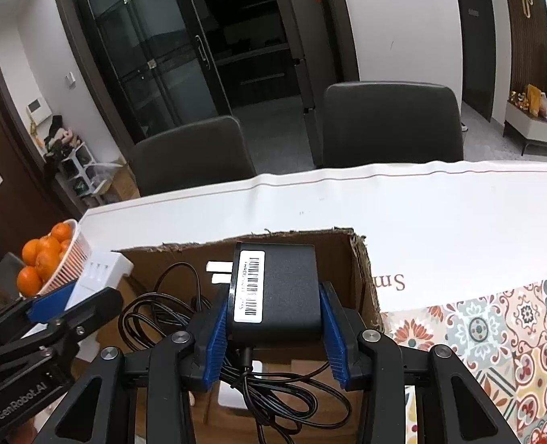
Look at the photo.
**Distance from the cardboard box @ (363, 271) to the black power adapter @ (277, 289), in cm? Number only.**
6.5

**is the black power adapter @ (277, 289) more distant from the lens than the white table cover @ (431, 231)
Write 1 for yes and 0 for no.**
0

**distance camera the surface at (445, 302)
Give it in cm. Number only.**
23.4

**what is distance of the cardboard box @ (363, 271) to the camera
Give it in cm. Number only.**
14.2

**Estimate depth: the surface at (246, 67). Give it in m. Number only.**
2.655

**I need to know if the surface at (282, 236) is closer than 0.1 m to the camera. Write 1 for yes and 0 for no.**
0

